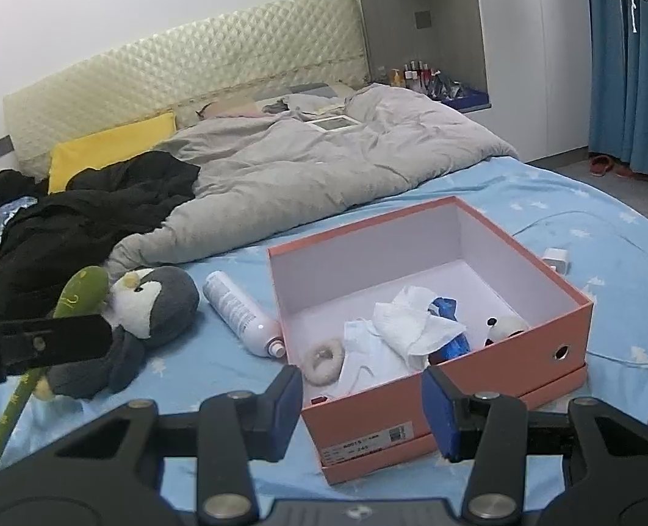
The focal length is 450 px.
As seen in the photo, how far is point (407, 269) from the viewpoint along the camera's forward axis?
2.369ft

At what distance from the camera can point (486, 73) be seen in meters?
1.867

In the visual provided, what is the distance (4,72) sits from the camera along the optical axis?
5.563 ft

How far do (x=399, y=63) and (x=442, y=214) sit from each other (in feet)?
5.799

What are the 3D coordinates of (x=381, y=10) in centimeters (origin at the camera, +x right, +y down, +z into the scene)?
(26.4, -128.0, 201.4)

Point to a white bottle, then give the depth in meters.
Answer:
(241, 311), 0.659 meters

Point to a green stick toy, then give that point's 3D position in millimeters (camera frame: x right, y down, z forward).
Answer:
(75, 297), at (-381, 51, 616)

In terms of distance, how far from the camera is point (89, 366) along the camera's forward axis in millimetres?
596

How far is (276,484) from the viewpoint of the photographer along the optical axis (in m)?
0.437

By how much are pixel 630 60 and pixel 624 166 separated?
0.632m

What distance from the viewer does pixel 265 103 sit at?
1836 millimetres

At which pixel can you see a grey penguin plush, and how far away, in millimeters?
[144, 311], 654 millimeters

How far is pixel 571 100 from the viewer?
80.95 inches

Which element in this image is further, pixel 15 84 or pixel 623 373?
pixel 15 84

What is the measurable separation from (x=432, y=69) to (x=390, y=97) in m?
0.957

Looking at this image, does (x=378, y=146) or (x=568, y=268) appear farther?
(x=378, y=146)

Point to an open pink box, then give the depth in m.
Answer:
[578,321], 0.393 m

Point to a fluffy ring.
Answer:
(320, 356)

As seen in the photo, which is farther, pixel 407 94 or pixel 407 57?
pixel 407 57

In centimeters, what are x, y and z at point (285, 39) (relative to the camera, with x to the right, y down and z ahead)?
(-20.1, -106.3, 196.2)

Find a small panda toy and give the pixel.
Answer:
(503, 327)

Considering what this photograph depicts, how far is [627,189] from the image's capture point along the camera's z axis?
6.277ft

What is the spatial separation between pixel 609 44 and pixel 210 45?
2030 mm
